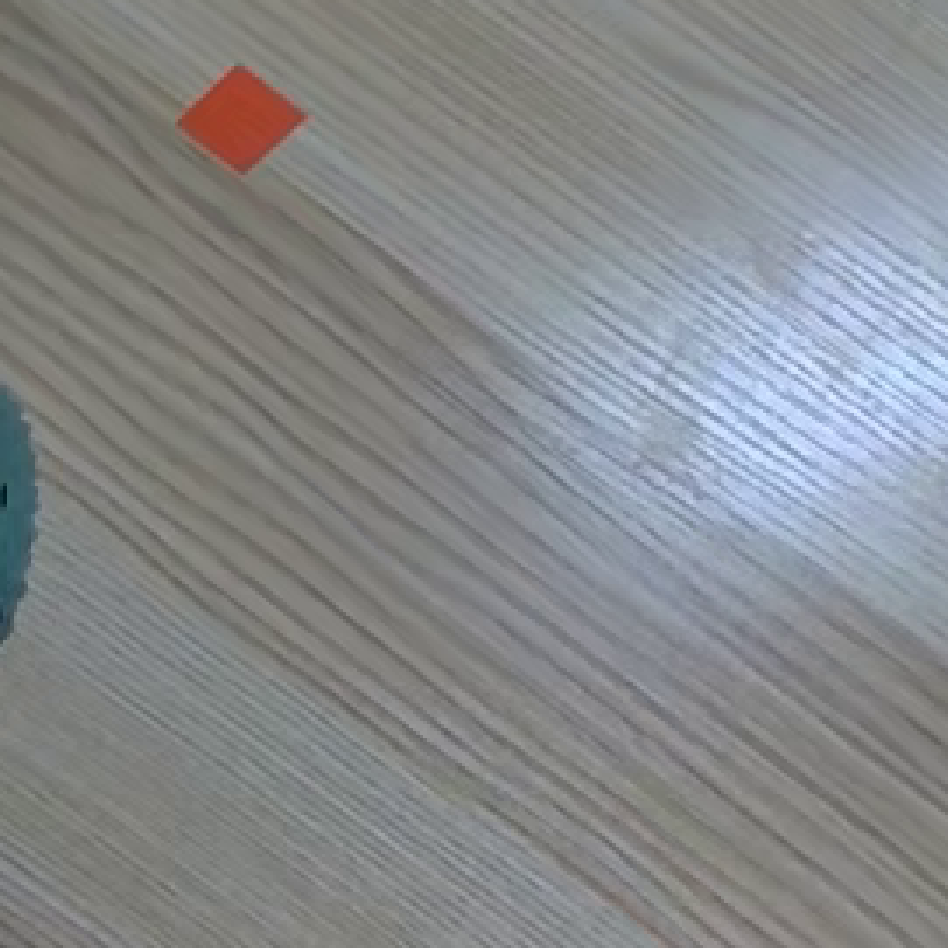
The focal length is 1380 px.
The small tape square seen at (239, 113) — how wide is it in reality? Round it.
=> 2 centimeters
